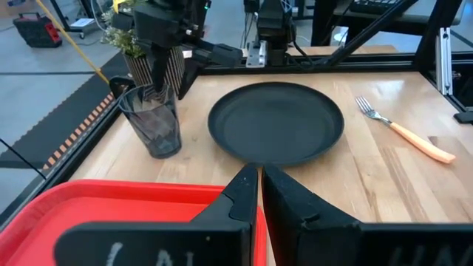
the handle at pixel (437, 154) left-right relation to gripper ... right
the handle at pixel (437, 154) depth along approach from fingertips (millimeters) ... 250
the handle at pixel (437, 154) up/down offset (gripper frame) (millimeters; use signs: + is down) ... 103
